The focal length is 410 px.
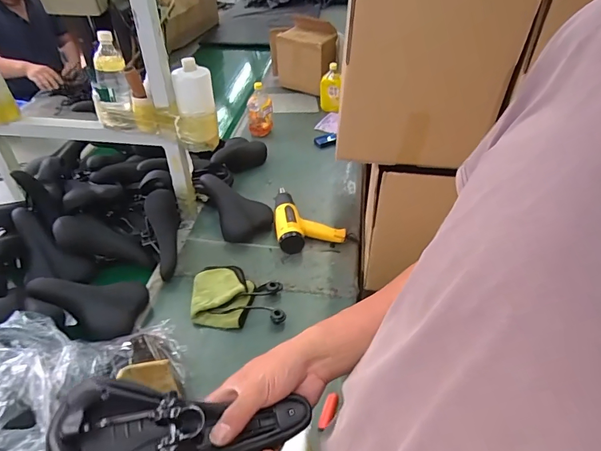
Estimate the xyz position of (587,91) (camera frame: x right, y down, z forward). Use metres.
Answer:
(0.165, -0.077, 0.235)

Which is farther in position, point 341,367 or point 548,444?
point 341,367

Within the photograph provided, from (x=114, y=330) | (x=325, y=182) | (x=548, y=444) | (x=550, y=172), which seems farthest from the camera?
(x=325, y=182)

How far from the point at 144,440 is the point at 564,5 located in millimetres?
851

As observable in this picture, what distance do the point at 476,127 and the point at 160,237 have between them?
80.2cm

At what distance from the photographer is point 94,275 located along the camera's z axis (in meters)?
1.048

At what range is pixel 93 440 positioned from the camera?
16.28 inches

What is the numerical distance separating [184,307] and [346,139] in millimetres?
565

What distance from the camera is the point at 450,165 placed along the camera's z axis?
2.737ft

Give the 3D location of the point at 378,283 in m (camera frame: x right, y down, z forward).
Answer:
(0.192, 0.142, 1.004)

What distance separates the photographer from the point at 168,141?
42.30 inches

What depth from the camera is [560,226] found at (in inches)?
7.91

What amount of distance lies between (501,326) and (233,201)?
1.088 m

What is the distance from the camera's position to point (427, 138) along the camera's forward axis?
81.9cm

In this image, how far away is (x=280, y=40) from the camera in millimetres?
1855

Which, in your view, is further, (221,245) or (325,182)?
(325,182)

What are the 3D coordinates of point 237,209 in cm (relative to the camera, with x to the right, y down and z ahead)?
(-19.1, -4.9, 122.8)

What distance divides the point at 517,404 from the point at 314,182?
4.002 ft

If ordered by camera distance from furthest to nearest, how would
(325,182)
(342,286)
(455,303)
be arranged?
1. (325,182)
2. (342,286)
3. (455,303)

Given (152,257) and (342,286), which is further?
(152,257)

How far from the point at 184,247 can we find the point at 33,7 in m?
1.842

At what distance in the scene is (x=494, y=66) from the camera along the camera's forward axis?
733 millimetres

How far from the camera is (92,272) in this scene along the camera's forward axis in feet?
3.448
